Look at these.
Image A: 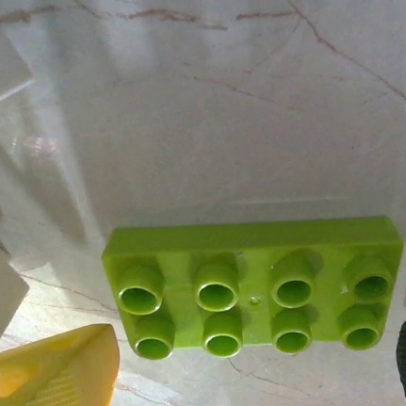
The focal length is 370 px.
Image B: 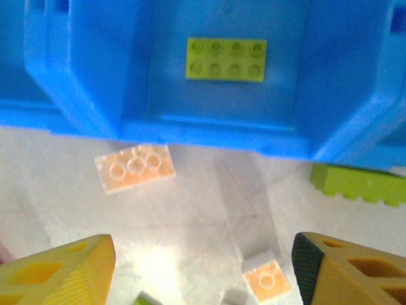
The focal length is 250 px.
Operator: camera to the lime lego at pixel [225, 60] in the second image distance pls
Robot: 202 millimeters
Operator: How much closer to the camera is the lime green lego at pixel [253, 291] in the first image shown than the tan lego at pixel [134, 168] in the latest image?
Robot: 128 millimeters
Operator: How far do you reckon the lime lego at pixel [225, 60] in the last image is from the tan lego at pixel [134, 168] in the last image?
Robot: 117 millimeters
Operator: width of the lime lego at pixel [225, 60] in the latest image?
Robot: 33 millimeters
